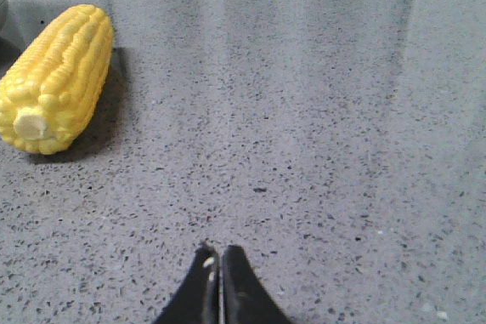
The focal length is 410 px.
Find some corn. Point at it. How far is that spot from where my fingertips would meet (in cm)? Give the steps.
Where the fingertips would meet: at (219, 275), depth ≈ 11.7 cm
Corn: at (53, 79), depth ≈ 21.0 cm
Forward = object depth − fingertip depth = 21.0 − 11.7 = 9.3 cm
Right of the fingertips ≈ -8.3 cm
Down from the fingertips ≈ -7.4 cm
Distance = √(forward² + right² + down²) = √(9.3² + (-8.3)² + (-7.4)²) = 14.5 cm
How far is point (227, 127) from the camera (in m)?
0.247
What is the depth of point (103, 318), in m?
0.152
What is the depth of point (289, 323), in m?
0.078
